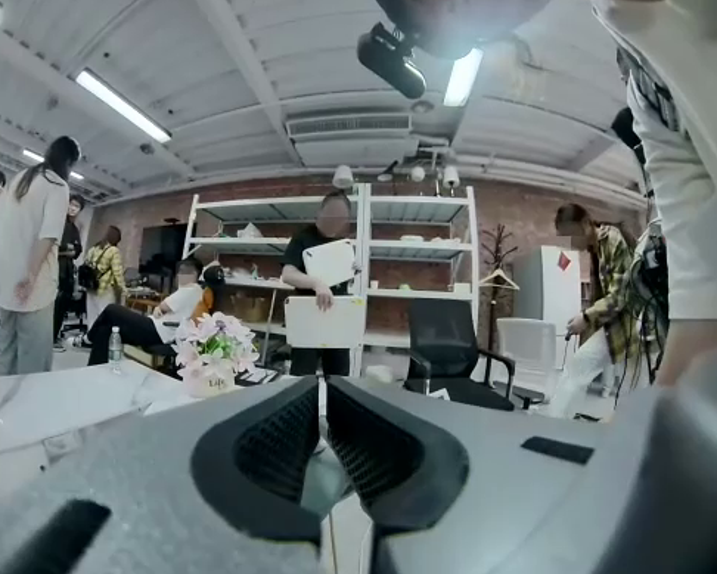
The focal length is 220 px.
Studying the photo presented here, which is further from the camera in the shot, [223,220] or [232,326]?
[223,220]

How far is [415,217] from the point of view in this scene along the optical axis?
248.1 cm

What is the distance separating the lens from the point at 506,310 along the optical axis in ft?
8.245

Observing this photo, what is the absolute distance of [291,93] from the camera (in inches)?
69.34

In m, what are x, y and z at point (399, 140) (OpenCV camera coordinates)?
(0.490, -1.575, 2.147)

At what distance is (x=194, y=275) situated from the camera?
1635 millimetres

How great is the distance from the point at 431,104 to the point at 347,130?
2.990 feet

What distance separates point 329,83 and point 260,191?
5.995ft

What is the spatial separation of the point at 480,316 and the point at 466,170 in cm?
174.9

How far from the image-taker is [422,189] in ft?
8.624

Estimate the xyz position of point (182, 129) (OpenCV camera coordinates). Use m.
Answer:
(-2.220, -2.053, 1.894)

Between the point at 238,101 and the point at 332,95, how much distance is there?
44.76 inches

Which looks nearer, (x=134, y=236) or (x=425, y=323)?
(x=425, y=323)

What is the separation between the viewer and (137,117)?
3.960 ft

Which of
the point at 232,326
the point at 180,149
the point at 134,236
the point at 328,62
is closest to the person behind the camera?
the point at 232,326

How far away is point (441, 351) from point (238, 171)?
11.694ft

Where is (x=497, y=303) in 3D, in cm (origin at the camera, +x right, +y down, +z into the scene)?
(166.8, 21.0, 251.8)

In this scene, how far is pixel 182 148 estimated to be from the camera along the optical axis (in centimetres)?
237.3

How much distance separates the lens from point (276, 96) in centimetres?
175.8

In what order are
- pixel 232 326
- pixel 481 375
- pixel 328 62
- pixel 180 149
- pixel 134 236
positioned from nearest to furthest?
1. pixel 232 326
2. pixel 328 62
3. pixel 481 375
4. pixel 180 149
5. pixel 134 236

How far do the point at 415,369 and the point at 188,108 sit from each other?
11.822 ft

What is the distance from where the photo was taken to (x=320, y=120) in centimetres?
193.5

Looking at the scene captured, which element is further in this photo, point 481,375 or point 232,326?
point 481,375
